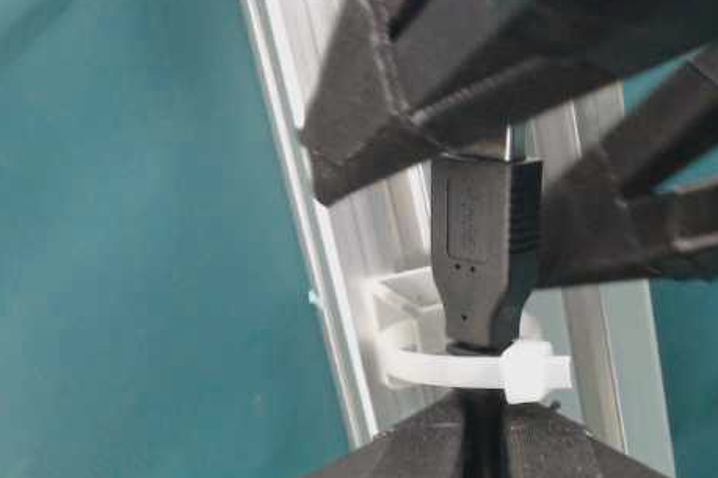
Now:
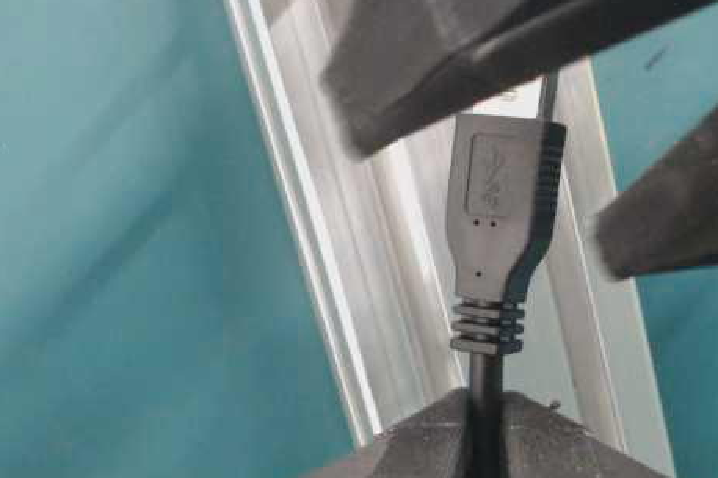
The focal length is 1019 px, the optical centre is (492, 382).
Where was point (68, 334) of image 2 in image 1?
out of view
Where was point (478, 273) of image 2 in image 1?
moved
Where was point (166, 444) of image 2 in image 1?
[95, 241]
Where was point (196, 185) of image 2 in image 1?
out of view
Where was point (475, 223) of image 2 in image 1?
moved
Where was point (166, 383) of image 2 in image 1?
[97, 173]
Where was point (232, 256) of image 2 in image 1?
[176, 37]
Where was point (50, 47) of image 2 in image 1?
out of view
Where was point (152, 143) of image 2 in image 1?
out of view
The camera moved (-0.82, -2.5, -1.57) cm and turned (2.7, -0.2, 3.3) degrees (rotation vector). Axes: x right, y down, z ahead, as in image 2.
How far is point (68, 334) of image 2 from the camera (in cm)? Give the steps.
Same point in image 1: out of view, so can't triangulate
Depth ~ 19.4 cm
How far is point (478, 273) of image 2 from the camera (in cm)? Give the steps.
Same point in image 1: it moved, so can't triangulate
Depth ~ 15.3 cm
